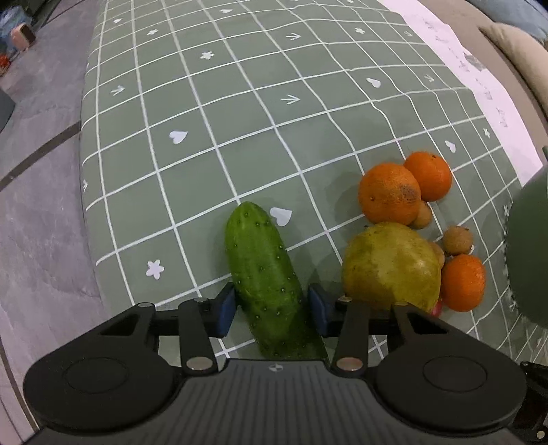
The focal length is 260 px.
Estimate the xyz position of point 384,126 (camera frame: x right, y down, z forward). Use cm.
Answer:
(10.0, -9.3, 20.6)

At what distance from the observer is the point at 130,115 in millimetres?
191

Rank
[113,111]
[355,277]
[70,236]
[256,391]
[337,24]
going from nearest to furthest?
[256,391] → [355,277] → [113,111] → [337,24] → [70,236]

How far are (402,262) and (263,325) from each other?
0.083 metres

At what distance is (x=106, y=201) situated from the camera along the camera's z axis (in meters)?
0.172

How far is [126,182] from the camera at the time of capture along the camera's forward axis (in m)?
0.177

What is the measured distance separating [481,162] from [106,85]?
425 millimetres

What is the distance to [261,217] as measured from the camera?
0.157 metres

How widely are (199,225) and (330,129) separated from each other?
131 mm

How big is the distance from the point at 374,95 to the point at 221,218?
18.8 centimetres

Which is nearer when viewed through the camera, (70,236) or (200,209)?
(200,209)

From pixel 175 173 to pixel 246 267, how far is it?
96 mm

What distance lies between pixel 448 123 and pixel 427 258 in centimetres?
19.5

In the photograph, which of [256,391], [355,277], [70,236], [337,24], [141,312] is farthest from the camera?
[70,236]

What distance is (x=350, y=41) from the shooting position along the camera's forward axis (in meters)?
0.235

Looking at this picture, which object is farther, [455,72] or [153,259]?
[455,72]

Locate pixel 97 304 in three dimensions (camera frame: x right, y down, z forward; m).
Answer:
(-0.461, 0.197, 0.521)

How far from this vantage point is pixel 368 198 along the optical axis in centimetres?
16.2

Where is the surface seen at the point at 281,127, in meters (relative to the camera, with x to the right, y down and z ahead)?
(0.004, -0.082, 0.197)

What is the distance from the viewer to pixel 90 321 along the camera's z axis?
19.99 inches

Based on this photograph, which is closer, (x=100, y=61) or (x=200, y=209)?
(x=200, y=209)

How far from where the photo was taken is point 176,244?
17.0cm

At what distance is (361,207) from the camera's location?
0.172 meters
